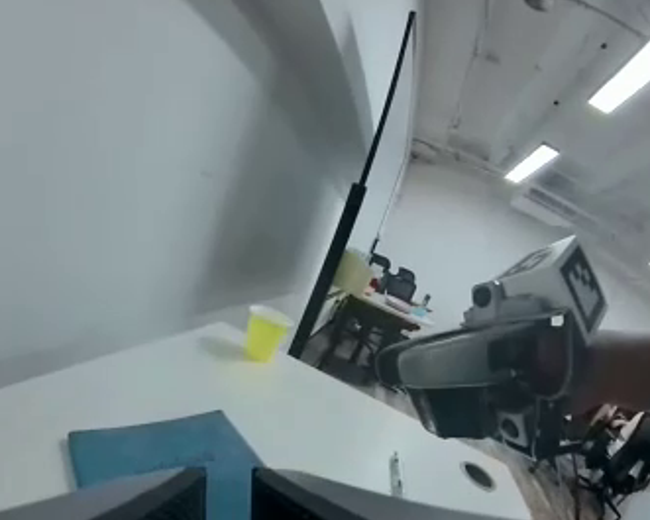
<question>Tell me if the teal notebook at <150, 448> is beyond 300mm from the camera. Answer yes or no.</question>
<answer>no</answer>
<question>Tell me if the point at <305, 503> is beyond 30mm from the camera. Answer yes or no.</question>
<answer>yes</answer>
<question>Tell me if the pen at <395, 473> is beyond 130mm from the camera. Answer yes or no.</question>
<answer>yes</answer>
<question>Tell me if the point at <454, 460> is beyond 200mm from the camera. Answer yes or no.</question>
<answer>yes</answer>
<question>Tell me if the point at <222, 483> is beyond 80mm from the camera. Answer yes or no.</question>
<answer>yes</answer>
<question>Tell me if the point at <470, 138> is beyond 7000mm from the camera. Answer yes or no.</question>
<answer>no</answer>
